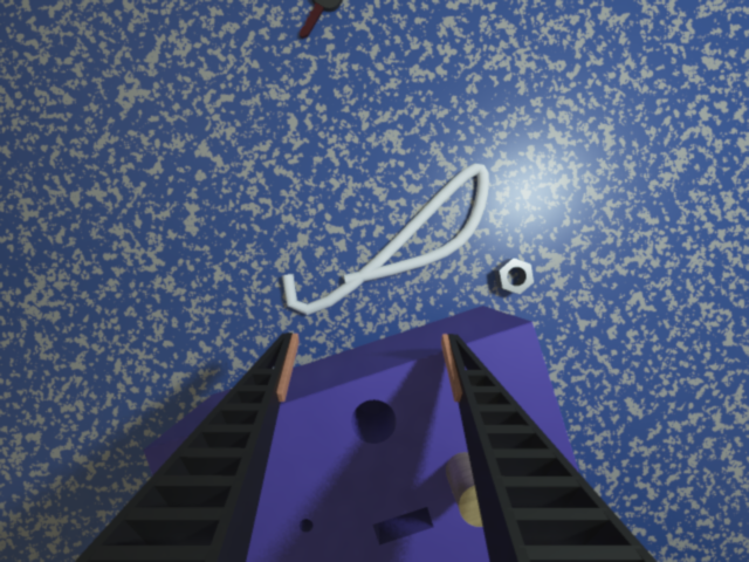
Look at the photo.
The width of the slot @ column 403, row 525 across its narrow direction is 0.01 m.
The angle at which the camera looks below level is 88 degrees.
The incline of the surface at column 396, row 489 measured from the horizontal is 0 degrees.
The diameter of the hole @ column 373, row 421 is 0.02 m.
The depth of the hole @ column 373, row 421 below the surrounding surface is 0.03 m.
